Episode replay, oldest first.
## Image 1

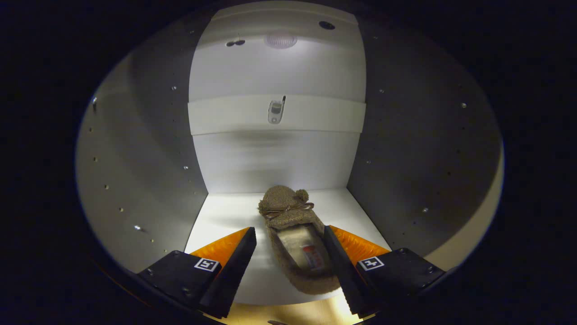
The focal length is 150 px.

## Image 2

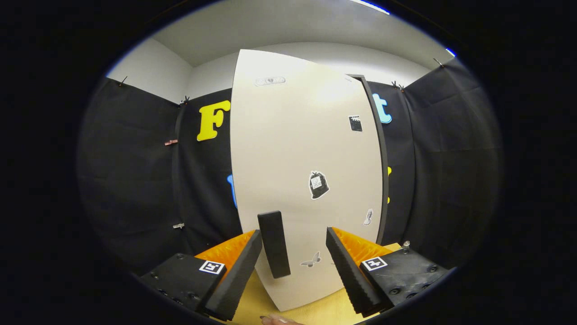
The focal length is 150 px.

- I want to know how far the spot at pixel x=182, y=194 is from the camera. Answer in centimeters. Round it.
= 80
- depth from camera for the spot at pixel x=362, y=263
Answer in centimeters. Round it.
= 7
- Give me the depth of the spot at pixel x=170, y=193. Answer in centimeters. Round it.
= 75
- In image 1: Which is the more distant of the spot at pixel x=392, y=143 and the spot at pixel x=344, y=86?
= spot at pixel x=344, y=86
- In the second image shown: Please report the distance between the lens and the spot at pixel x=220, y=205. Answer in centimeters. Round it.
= 84
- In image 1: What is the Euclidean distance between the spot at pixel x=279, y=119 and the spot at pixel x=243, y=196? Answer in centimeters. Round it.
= 20
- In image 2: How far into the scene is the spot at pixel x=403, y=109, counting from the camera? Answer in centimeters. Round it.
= 84
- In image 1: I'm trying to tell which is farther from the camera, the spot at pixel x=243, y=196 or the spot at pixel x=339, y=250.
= spot at pixel x=243, y=196
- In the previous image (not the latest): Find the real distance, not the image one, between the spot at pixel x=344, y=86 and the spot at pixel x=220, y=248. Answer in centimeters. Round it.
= 32
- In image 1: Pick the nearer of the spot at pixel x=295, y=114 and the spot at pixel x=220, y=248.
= spot at pixel x=220, y=248
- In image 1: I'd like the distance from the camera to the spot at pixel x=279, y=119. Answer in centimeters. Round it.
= 25
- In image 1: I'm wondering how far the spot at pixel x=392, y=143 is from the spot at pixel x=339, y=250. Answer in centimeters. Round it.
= 20
